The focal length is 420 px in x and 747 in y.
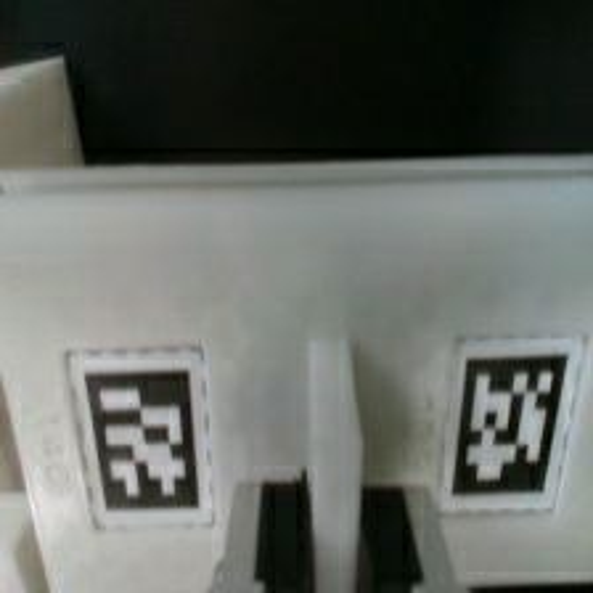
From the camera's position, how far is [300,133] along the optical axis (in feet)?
0.463

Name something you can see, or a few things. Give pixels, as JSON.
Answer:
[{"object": "narrow upright rib", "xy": [329, 424]}]

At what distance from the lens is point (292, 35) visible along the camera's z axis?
13.4cm
